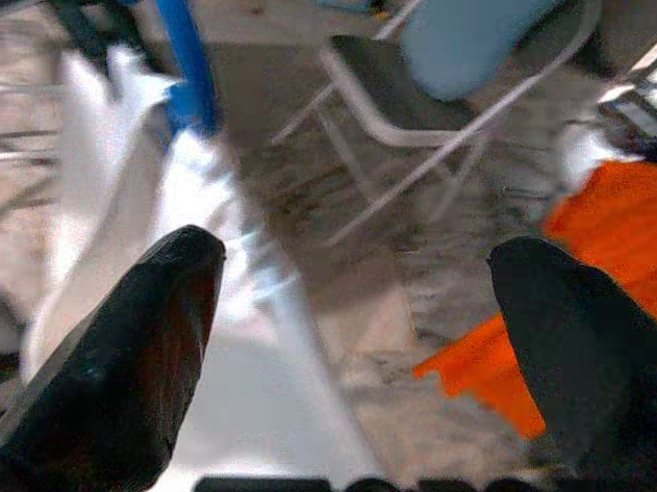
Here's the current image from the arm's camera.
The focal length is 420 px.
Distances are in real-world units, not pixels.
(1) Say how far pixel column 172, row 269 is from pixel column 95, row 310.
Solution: 0.5 inches
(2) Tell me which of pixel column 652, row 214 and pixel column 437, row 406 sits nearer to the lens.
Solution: Pixel column 652, row 214
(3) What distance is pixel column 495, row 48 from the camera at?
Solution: 35.1 inches
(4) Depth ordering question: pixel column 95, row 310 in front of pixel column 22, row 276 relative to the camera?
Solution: Yes
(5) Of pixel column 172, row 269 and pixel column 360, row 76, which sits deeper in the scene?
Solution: Pixel column 360, row 76
